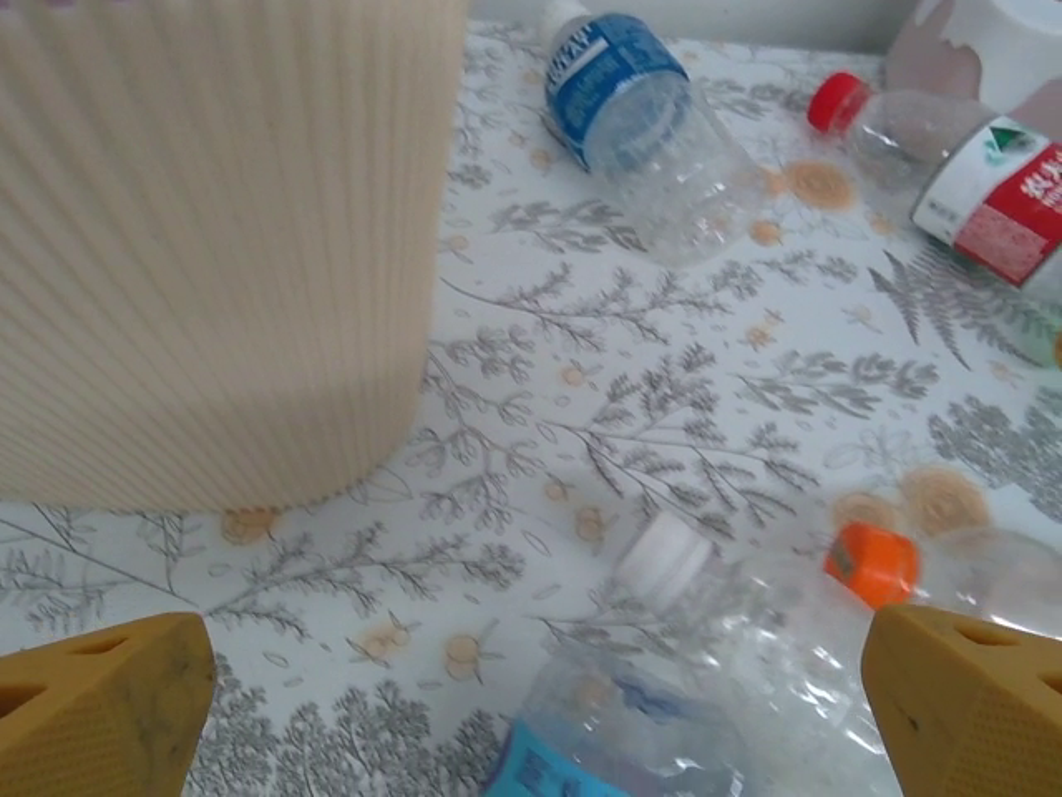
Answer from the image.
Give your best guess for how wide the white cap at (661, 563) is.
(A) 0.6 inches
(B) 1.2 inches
B
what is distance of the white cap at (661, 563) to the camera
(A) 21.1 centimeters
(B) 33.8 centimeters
A
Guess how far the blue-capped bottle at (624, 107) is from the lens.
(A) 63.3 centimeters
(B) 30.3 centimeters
B
